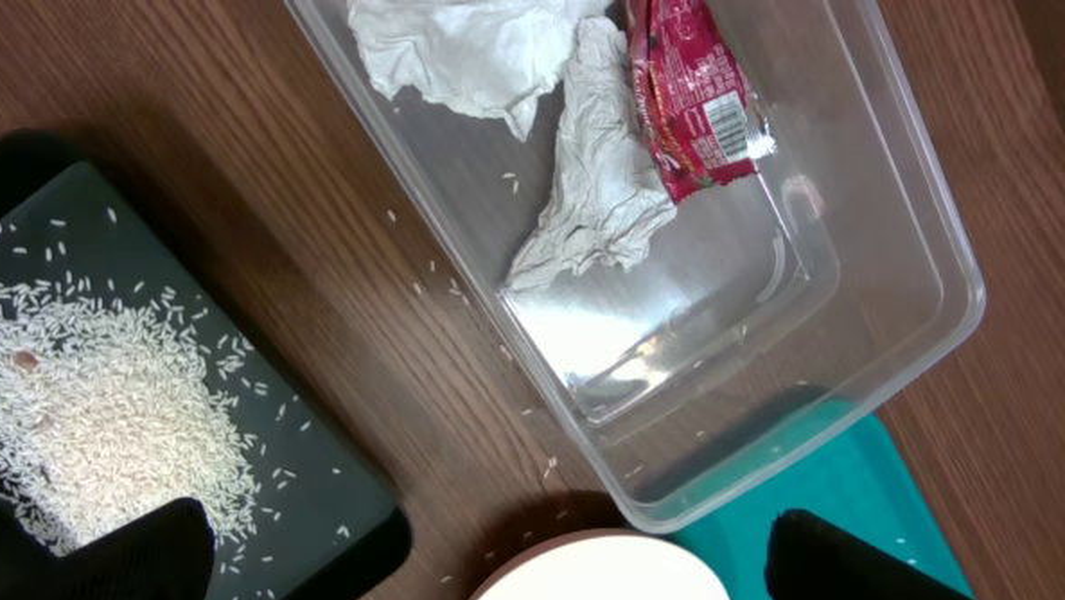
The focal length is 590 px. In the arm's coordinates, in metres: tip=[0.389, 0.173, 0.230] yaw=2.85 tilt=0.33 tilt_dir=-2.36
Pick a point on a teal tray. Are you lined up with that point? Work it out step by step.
Teal tray: at (852, 484)
Spot straight below the gripper: (423, 313)
Offset right in the picture ≈ 0.278 m
Offset up in the picture ≈ -0.117 m
Picture right, in the arm's axes = (cos(yaw), sin(yaw)) = (cos(2.85), sin(2.85)) = (-0.958, 0.287)
Picture up, in the arm's axes = (-sin(yaw), cos(yaw)) = (-0.287, -0.958)
Move = offset right × picture right + offset up × picture up = 0.278 × (-0.958, 0.287) + (-0.117) × (-0.287, -0.958) = (-0.233, 0.192) m
Goal = tip + move = (0.389, 0.173) + (-0.233, 0.192) = (0.156, 0.365) m
Length of the move = √((-0.233)² + 0.192²) = 0.302 m
Lined up (within 0.02 m)? 0.302 ≥ 0.02, so no
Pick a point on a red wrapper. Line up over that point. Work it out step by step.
Red wrapper: at (692, 87)
Spot straight below the gripper: (423, 313)
Offset right in the picture ≈ 0.128 m
Offset up in the picture ≈ 0.116 m
Picture right, in the arm's axes = (cos(yaw), sin(yaw)) = (cos(2.85), sin(2.85)) = (-0.958, 0.287)
Picture up, in the arm's axes = (-sin(yaw), cos(yaw)) = (-0.287, -0.958)
Move = offset right × picture right + offset up × picture up = 0.128 × (-0.958, 0.287) + 0.116 × (-0.287, -0.958) = (-0.156, -0.074) m
Goal = tip + move = (0.389, 0.173) + (-0.156, -0.074) = (0.233, 0.099) m
Length of the move = √((-0.156)² + (-0.074)²) = 0.173 m
Lined up before moving (within 0.02 m)? 0.173 ≥ 0.02, so no
